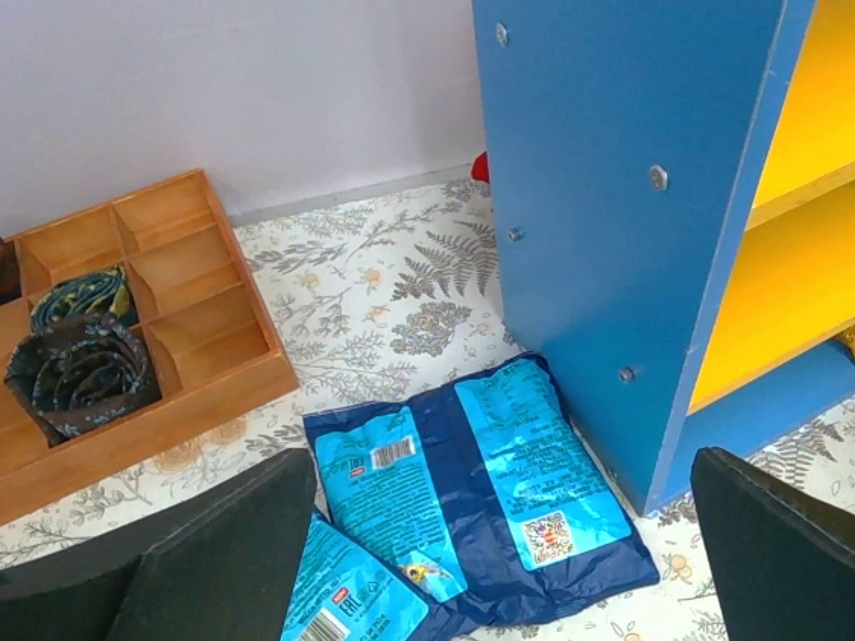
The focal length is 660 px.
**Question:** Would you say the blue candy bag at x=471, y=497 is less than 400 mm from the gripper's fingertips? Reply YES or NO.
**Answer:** YES

